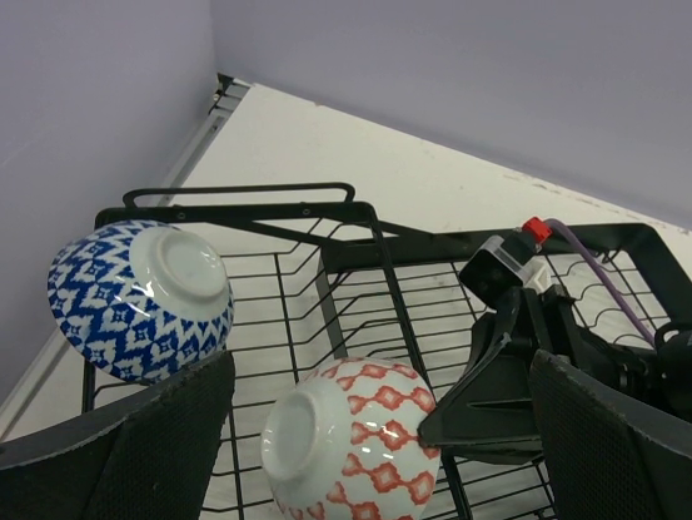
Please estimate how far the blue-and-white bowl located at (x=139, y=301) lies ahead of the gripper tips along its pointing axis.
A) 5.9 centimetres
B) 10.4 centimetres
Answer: B
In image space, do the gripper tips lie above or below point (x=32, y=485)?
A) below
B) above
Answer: B
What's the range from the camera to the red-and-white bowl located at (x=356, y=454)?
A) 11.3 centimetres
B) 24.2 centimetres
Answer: B
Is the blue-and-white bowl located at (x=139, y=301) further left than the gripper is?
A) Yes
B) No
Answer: A
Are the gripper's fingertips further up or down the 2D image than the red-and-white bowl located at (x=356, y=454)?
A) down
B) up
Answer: B
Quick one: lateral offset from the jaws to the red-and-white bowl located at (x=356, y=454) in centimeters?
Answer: left 1.5 centimetres
